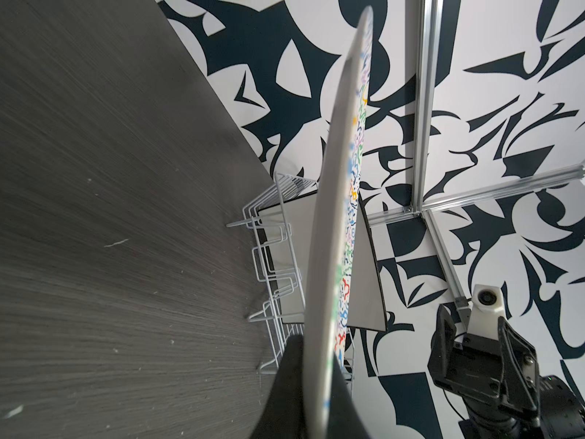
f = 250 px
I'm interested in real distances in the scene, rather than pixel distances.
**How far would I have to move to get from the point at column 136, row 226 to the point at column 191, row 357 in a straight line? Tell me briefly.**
My estimate is 0.151 m.

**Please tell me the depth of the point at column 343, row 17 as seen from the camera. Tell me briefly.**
0.412 m or so.

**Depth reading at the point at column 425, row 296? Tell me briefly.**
Estimated at 0.765 m.

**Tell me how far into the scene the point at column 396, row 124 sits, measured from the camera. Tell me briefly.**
Maybe 0.597 m.

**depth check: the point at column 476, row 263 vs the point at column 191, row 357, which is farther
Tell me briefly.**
The point at column 476, row 263, I'd say.

